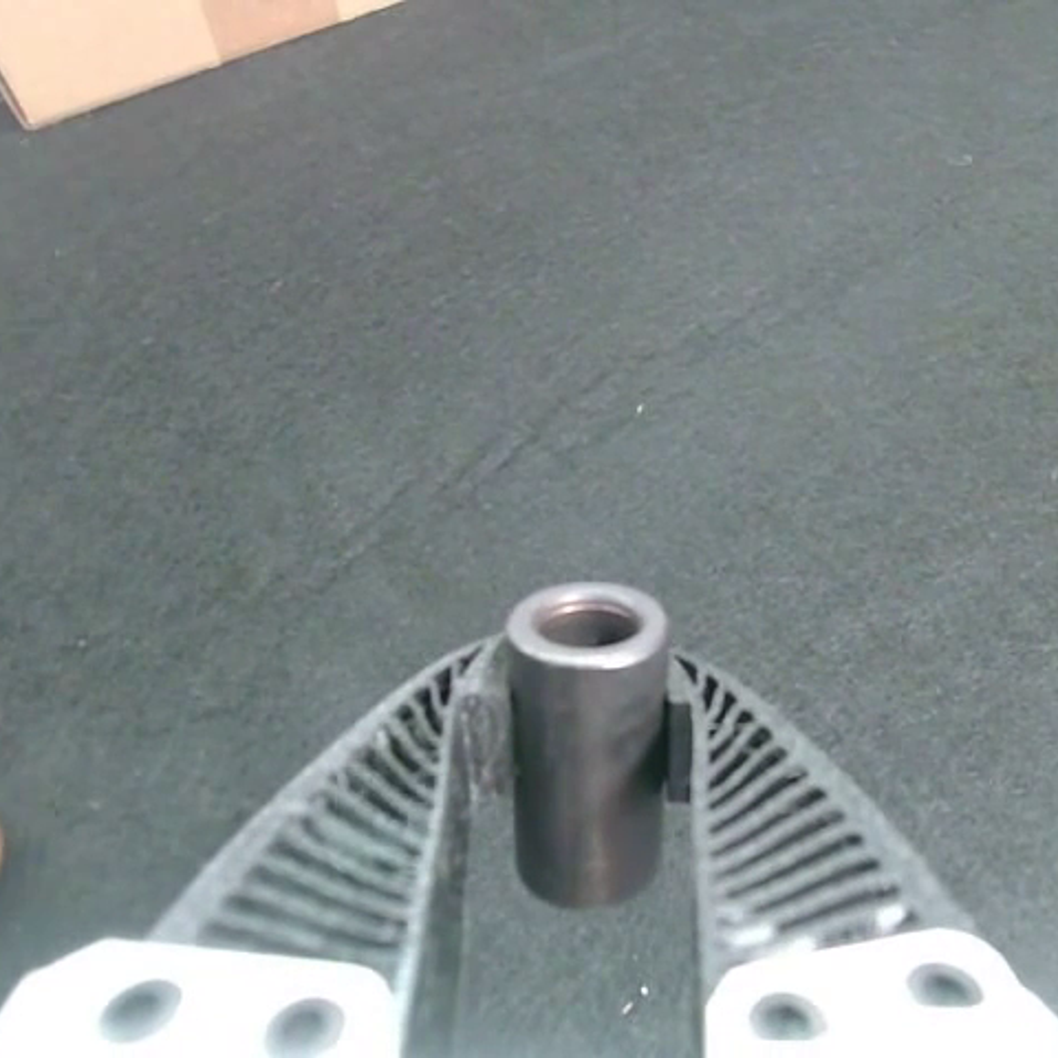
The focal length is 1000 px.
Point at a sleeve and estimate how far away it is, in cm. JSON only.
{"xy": [587, 761], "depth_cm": 11.8}
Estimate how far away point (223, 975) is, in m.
0.075
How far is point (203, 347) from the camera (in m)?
0.260
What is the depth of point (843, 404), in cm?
24.6
